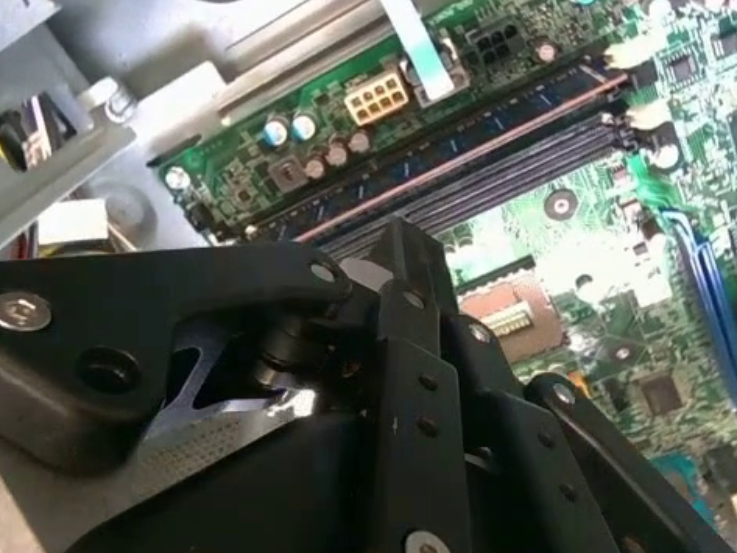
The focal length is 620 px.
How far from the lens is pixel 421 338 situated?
108 mm

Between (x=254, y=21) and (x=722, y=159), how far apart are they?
0.551 feet

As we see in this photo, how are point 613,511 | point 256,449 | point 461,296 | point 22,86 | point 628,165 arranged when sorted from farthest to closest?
point 461,296 > point 628,165 > point 22,86 > point 613,511 > point 256,449

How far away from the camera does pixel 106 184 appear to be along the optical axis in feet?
0.779

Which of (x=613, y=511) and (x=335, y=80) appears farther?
(x=335, y=80)

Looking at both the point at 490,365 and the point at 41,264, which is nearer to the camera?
the point at 41,264

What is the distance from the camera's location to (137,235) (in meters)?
0.248

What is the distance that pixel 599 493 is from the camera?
10.0cm

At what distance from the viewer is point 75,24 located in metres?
0.210

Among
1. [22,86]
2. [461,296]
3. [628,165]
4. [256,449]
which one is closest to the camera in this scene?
[256,449]

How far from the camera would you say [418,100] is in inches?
7.73

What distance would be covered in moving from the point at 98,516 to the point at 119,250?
19.0cm

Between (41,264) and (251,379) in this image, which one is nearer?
(41,264)

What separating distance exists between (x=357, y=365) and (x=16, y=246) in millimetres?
148

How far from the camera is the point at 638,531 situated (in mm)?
93

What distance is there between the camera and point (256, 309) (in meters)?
0.098

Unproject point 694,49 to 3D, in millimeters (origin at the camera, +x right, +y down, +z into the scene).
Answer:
(104, -73, 192)

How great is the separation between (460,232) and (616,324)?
0.252 ft

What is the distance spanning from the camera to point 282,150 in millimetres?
214

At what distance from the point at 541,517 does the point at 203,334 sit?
2.09 inches

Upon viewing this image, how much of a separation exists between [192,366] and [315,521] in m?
0.036

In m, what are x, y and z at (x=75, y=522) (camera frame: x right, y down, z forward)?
(-0.030, 0.025, 0.063)

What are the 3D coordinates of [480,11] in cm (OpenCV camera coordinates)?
(3.5, -8.2, 18.9)
